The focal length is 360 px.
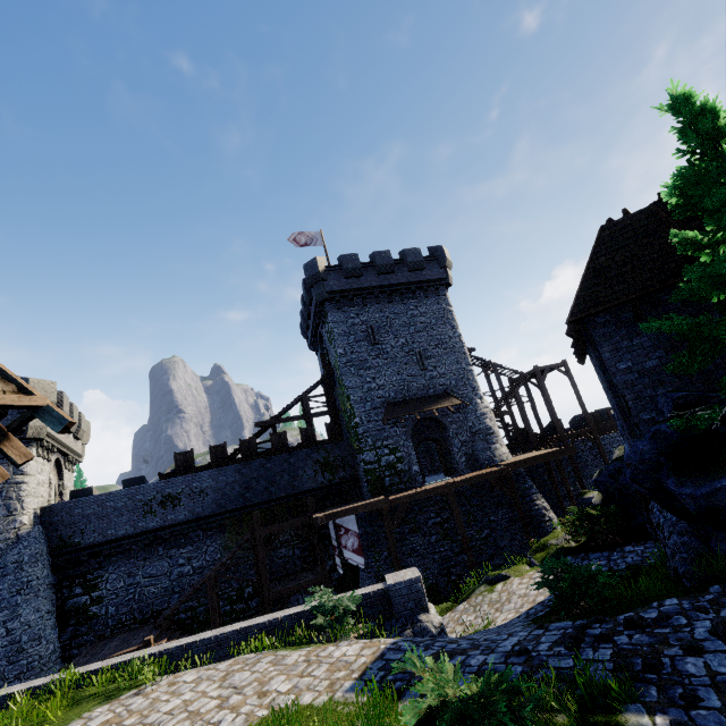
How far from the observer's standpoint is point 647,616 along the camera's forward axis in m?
5.88

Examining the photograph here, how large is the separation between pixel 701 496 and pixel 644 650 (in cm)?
305

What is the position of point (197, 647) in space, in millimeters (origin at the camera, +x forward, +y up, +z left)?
(9922, -7767, 4511)

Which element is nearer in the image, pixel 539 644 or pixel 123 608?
pixel 539 644

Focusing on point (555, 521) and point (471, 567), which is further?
point (555, 521)

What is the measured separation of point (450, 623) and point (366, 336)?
17576 mm

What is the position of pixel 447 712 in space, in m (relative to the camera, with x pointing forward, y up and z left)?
(3.23, -3.11, -0.75)

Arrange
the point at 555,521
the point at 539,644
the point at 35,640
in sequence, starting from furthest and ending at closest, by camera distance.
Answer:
the point at 555,521 → the point at 35,640 → the point at 539,644

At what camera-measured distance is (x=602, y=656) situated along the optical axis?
504cm

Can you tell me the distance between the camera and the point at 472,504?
910 inches

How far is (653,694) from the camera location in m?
4.11

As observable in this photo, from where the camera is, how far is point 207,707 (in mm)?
6262

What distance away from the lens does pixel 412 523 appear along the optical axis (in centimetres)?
2198

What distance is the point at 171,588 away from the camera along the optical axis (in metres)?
20.5

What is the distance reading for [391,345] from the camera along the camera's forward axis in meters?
26.3

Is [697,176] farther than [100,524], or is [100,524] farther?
[100,524]

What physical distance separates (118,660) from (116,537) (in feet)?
41.1

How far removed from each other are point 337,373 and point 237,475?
367 inches

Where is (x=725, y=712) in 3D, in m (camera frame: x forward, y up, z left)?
(3.66, -3.53, -3.65)

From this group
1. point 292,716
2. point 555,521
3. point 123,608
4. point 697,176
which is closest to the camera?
point 292,716

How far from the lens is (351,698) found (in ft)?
18.1

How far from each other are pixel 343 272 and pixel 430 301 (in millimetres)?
7079

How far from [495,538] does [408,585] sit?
1459 cm
